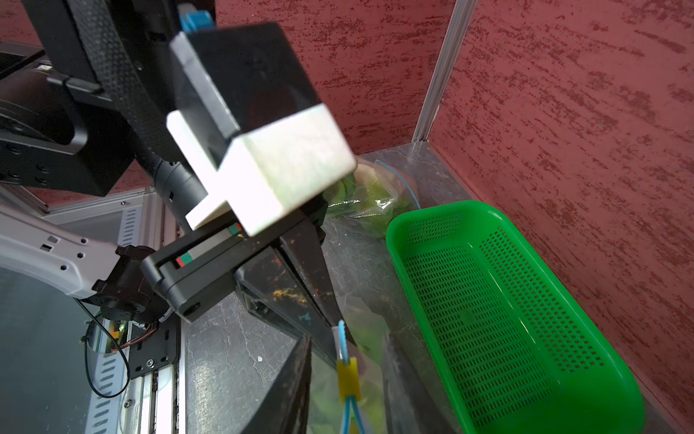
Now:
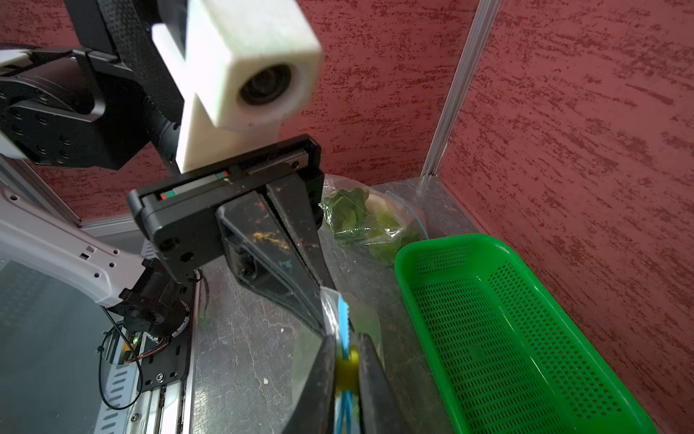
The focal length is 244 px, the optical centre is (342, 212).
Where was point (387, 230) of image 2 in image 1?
[378, 202]
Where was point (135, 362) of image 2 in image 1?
[120, 351]
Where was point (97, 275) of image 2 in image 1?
[63, 267]
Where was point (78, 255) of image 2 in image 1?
[39, 247]
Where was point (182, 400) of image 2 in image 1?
[176, 382]
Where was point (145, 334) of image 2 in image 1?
[131, 321]
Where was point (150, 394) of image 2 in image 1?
[142, 379]
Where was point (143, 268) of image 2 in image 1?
[117, 257]
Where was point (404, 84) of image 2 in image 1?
[393, 39]
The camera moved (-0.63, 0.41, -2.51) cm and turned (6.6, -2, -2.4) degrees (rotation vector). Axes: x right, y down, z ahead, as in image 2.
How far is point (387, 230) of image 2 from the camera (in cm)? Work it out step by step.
Same point in image 1: (378, 202)
Lens distortion: small
With the camera's turn undone = (378, 202) rotated by (-6.6, 2, 2.4) degrees = (387, 232)
Shift in y = 232 - 230 = 2 px, too small to triangulate
Depth ~ 48.5 cm
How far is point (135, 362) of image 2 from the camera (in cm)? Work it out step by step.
Same point in image 1: (120, 351)
Lens distortion: small, but non-square pixels can throw off triangulation
Depth ~ 41.6 cm
